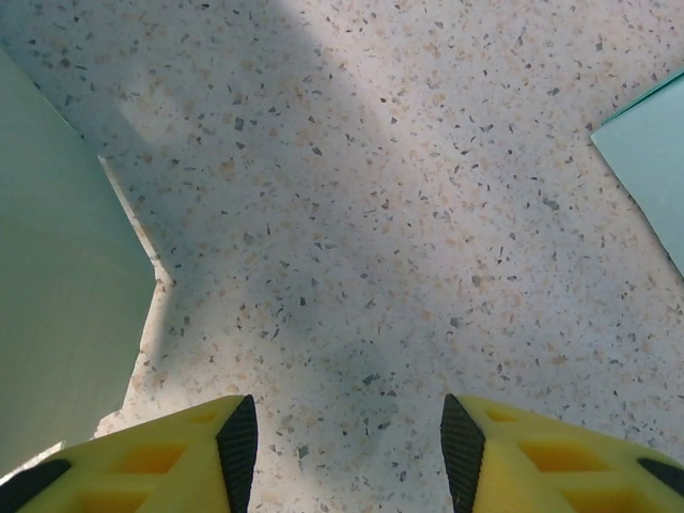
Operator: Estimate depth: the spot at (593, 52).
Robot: 17.3 centimetres
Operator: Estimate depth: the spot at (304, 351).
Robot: 13.9 centimetres
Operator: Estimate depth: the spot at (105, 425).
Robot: 12.6 centimetres
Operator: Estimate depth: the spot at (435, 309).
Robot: 14.9 centimetres
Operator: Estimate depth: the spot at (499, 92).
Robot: 16.3 centimetres
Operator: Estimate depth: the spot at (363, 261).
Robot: 14.6 centimetres
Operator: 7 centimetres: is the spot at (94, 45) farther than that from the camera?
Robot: Yes
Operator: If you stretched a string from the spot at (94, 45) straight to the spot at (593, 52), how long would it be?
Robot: 19.2 centimetres
